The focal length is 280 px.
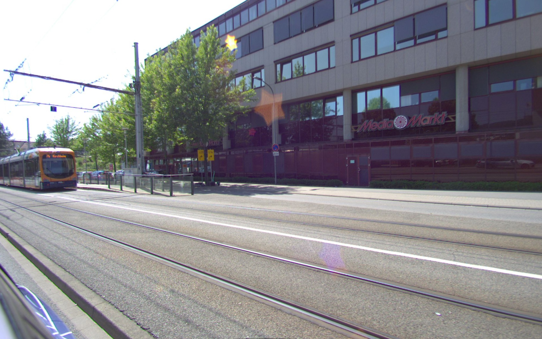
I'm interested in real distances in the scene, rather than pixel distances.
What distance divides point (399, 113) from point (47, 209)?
21.0 meters

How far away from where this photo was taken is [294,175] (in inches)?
930

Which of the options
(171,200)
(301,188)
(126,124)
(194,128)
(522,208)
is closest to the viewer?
(522,208)

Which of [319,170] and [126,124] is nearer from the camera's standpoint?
[319,170]

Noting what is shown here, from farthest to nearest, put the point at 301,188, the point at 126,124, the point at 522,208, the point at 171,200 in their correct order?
the point at 126,124 > the point at 301,188 > the point at 171,200 > the point at 522,208

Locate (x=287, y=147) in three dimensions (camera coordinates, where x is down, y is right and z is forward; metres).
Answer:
(-1.77, 1.77, 23.88)

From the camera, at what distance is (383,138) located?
2094cm

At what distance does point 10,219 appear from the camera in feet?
29.4

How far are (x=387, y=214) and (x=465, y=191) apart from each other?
906 centimetres

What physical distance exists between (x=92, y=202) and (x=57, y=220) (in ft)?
15.3

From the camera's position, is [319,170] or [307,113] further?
[307,113]

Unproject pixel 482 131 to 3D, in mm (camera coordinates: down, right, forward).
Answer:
(-2188, 12999, 16963)

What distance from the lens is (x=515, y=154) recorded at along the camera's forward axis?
14638 millimetres

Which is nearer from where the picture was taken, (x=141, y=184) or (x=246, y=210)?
(x=246, y=210)

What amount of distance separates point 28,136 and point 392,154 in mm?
53008

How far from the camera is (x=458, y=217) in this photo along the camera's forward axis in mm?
6213

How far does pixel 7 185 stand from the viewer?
1178 inches

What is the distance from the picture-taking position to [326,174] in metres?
21.7

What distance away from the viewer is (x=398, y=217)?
654cm

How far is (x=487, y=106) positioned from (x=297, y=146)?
12.6 m

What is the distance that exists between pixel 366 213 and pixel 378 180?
12.8 meters

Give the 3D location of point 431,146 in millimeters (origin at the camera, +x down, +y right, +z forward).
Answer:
(-1287, 9967, 17011)

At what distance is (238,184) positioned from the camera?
2587 centimetres
